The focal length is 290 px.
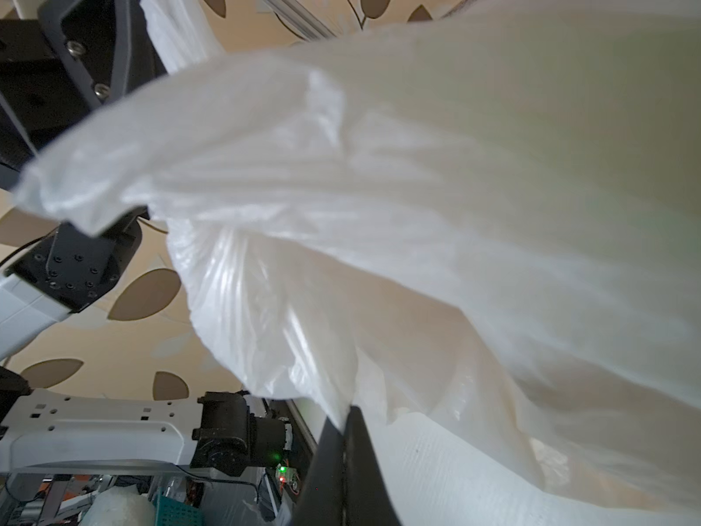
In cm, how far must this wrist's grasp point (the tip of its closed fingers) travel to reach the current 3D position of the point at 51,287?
27.9

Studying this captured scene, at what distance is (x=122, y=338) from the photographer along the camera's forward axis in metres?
0.627

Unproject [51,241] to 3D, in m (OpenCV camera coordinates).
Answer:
(-0.245, -0.017, 0.231)

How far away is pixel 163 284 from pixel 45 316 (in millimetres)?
440

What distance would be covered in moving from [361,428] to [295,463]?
1.449ft

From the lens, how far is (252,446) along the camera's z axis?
0.432m

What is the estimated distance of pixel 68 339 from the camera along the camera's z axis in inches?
22.91

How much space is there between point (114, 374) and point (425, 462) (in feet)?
2.258

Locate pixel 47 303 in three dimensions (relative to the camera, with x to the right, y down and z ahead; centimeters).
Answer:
(-25.1, 3.2, 23.4)

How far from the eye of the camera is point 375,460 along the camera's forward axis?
0.074m

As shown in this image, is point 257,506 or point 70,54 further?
point 257,506

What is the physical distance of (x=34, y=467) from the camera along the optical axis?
323mm

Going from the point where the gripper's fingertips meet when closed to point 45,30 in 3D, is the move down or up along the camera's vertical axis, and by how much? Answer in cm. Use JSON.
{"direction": "up", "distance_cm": 15.6}

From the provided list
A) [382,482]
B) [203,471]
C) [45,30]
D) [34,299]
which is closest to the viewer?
[382,482]

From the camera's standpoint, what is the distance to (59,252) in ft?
0.743

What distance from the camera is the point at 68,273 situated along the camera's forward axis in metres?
0.233

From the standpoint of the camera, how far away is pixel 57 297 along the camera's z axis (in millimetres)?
236

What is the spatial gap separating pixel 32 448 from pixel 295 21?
33.15 inches

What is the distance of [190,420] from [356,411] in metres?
0.406

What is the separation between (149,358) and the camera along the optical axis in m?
0.659

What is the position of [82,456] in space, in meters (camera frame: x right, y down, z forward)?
(-0.314, 0.211, 0.337)

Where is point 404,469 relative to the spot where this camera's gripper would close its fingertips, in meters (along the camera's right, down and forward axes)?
(0.057, 0.144, 0.206)

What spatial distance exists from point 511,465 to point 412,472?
0.113 metres

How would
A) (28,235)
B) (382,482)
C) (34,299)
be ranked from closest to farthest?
(382,482) → (34,299) → (28,235)

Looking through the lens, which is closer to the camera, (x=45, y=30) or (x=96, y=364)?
(x=45, y=30)

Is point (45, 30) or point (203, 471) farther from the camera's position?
point (203, 471)

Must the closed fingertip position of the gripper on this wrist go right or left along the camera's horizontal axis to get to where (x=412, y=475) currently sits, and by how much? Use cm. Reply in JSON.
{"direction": "right", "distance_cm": 6.3}
